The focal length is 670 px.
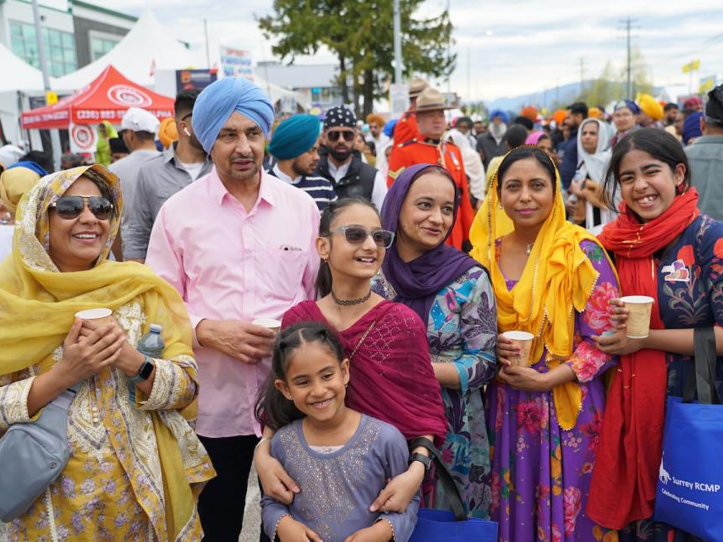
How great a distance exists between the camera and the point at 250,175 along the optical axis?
2.64 m

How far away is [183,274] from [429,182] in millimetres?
1051

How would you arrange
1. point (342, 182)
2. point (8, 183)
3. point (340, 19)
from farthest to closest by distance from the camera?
point (340, 19)
point (342, 182)
point (8, 183)

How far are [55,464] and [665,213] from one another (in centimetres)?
233

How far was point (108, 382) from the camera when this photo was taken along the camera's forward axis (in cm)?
220

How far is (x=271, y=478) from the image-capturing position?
218 centimetres

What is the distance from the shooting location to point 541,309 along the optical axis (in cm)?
263

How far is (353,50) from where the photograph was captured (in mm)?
28171

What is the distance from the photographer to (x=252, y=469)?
183 inches

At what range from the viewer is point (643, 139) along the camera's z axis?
2688 millimetres

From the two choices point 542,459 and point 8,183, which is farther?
point 8,183

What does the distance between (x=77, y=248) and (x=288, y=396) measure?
83 cm

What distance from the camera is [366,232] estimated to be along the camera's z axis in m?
2.32

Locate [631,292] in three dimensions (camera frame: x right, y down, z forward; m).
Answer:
(1.07, 0.09, 2.64)

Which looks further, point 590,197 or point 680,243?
point 590,197

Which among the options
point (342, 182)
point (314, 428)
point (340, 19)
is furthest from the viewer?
point (340, 19)

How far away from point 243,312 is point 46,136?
18.0 meters

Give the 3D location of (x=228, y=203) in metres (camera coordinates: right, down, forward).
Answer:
(-0.53, -0.27, 2.69)

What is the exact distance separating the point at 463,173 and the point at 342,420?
540 centimetres

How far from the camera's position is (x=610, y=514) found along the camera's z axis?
8.47ft

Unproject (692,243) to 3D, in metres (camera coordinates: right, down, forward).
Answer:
(1.28, -0.10, 2.56)

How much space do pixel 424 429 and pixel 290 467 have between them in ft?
1.51

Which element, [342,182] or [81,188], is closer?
[81,188]
